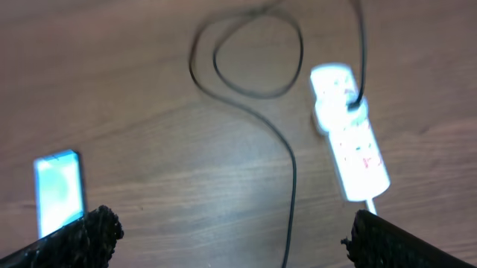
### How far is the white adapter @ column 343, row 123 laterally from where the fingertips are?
151 mm right

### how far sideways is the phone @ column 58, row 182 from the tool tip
295 mm left

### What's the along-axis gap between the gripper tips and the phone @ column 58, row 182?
251 mm

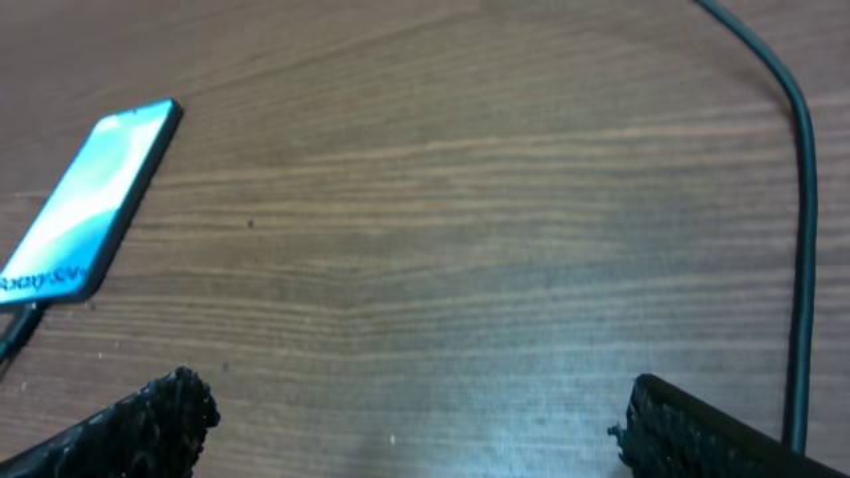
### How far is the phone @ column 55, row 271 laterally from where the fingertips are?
209 mm left

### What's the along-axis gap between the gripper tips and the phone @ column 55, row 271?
139 mm

